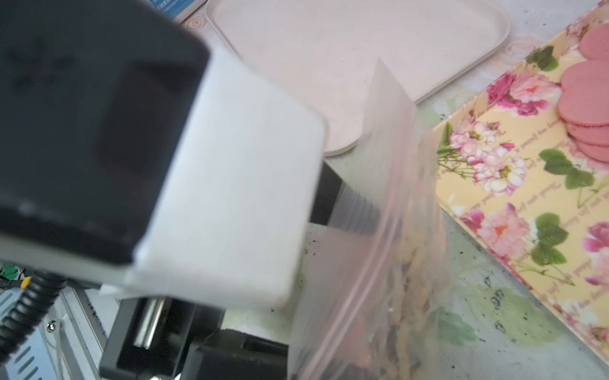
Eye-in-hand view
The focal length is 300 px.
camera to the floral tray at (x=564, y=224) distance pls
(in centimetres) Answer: It's roughly 21.3 centimetres from the lens.
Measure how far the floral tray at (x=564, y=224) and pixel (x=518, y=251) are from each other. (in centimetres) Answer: That's roughly 3.6 centimetres.
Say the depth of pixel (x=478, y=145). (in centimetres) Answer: That's 25.6 centimetres.
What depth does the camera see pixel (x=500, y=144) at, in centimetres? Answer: Maybe 25.2 centimetres.
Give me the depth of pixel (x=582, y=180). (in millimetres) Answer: It's about 226 millimetres away.
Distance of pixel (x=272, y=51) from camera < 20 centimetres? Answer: No.
